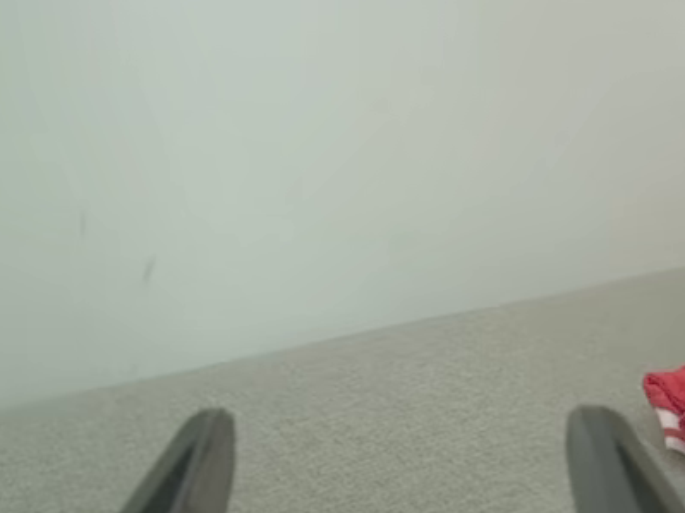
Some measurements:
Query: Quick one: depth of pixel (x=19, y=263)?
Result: The distance between the lens and pixel (x=19, y=263) is 493 mm.
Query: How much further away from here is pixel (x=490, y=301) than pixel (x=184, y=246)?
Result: How much farther pixel (x=490, y=301) is than pixel (x=184, y=246) from the camera: 133 mm.
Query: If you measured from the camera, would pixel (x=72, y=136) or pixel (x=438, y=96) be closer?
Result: Comparing pixel (x=72, y=136) with pixel (x=438, y=96), the nearer to the camera is pixel (x=72, y=136).
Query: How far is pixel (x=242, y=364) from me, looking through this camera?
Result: From the viewpoint of this photo, pixel (x=242, y=364) is 381 mm away.
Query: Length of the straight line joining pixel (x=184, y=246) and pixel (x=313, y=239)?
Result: The distance separating pixel (x=184, y=246) and pixel (x=313, y=239) is roughly 91 mm.
